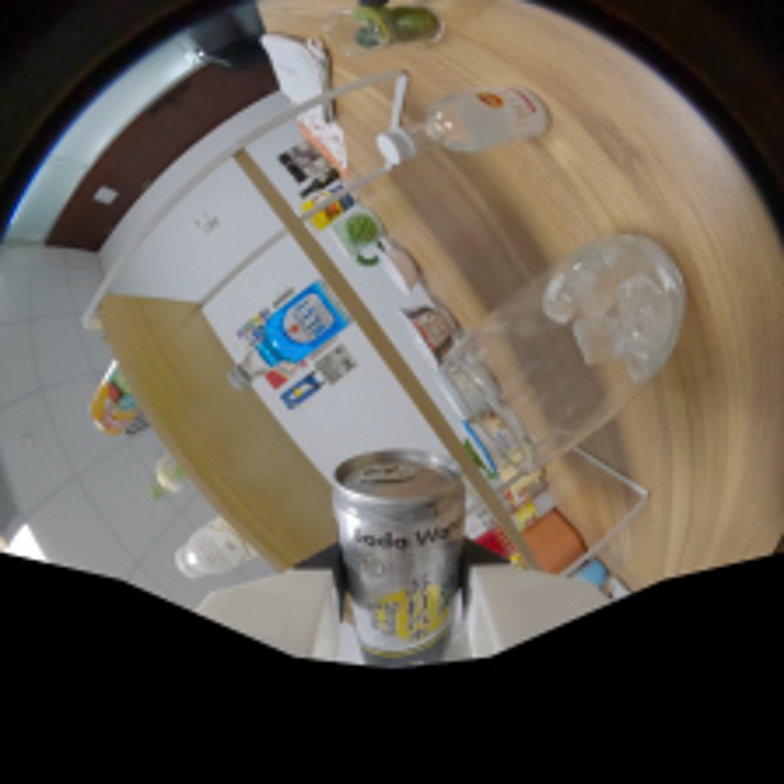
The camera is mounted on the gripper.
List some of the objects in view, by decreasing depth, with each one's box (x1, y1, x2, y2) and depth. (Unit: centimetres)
white plastic bottle: [175, 518, 256, 578]; 21.8 cm
clear glass cup: [228, 346, 270, 392]; 20.5 cm
blue bottle: [256, 280, 350, 368]; 18.6 cm
clear glass cup: [441, 234, 686, 483]; 9.0 cm

